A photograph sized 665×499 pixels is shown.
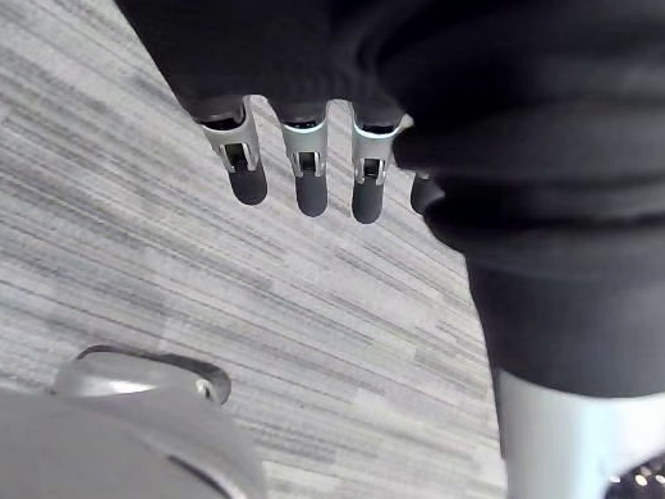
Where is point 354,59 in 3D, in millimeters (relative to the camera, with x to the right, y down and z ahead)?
(4, -36, 74)

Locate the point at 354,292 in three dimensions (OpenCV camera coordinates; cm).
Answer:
(4.2, 7.9, 69.6)

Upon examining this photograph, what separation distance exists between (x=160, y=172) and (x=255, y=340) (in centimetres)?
27.8

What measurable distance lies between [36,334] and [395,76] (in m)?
0.56

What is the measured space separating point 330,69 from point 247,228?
0.53 meters

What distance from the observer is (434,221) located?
0.07 meters

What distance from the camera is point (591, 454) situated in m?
0.06

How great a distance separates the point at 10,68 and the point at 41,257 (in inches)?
8.74

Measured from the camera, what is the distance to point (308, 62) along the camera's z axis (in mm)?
80

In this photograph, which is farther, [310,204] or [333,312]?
[333,312]

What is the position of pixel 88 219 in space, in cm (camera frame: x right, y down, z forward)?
(-30.2, -3.7, 49.9)

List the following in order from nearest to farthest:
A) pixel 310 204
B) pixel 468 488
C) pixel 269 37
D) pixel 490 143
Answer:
pixel 490 143 → pixel 269 37 → pixel 310 204 → pixel 468 488

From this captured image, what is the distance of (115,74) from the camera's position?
51.8 centimetres

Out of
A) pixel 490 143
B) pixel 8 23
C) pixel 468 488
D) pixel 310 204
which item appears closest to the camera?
pixel 490 143

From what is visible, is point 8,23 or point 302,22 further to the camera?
point 8,23

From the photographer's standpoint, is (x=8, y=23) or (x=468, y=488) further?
(x=468, y=488)

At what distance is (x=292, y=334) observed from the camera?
0.63 metres

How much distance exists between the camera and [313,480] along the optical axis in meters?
0.64

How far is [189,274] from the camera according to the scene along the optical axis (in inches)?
21.84

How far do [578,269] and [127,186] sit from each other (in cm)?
56.4

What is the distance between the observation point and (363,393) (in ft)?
2.29

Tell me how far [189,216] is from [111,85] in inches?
7.50

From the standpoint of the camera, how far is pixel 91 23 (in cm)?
50.7
